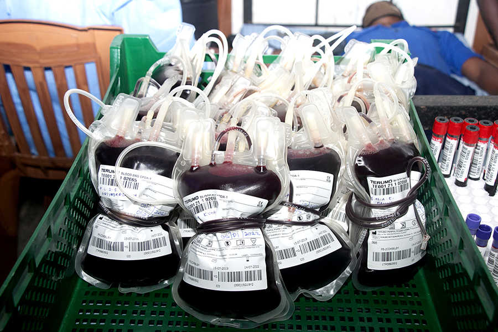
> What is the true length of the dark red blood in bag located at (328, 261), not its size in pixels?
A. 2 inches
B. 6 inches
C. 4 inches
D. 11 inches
B
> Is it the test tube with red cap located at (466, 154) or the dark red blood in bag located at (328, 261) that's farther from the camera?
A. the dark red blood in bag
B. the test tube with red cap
B
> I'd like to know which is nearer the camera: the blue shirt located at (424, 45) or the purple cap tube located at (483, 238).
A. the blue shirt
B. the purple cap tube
B
